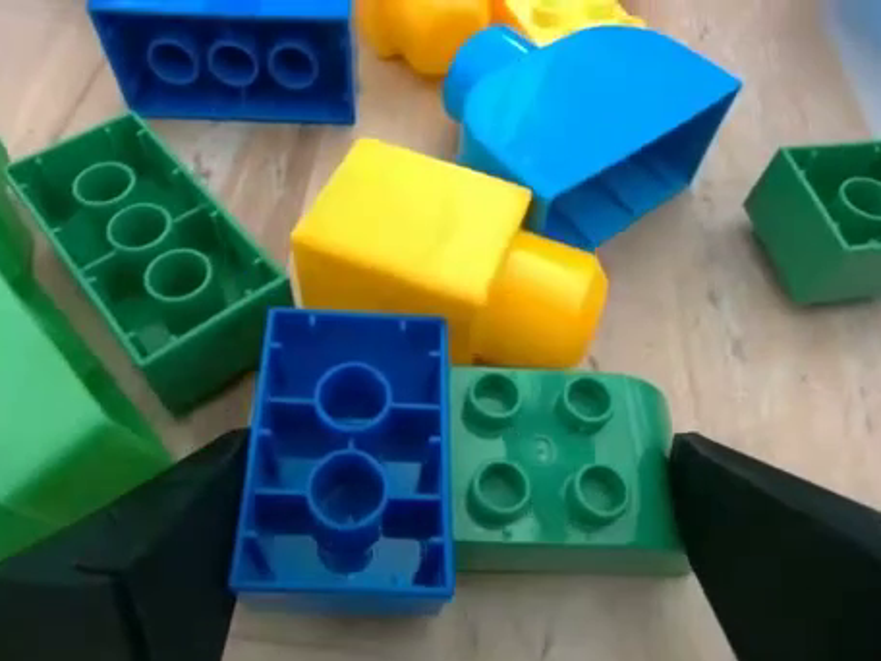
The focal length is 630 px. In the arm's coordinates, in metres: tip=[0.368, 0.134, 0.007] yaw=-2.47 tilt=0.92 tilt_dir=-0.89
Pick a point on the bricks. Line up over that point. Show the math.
Bricks: pixel (348, 459)
Going straight down, the gripper lands at: (473, 458)
Gap right in the picture ≈ -0.019 m
Gap up in the picture ≈ -0.009 m
Picture right, in the arm's axes = (cos(yaw), sin(yaw)) = (cos(-2.47), sin(-2.47)) = (-0.783, -0.622)
Picture up, in the arm's axes = (-sin(yaw), cos(yaw)) = (0.622, -0.783)
Move = gap right · picture right + gap up · picture up = -0.019 · (-0.783, -0.622) + (-0.009) · (0.622, -0.783) = (0.009, 0.019) m
Goal = tip + move = (0.368, 0.134) + (0.009, 0.019) = (0.377, 0.153) m
Distance to move = √(0.009² + 0.019²) = 0.021 m
Lined up already (within 0.02 m)? 0.021 ≥ 0.02, so no
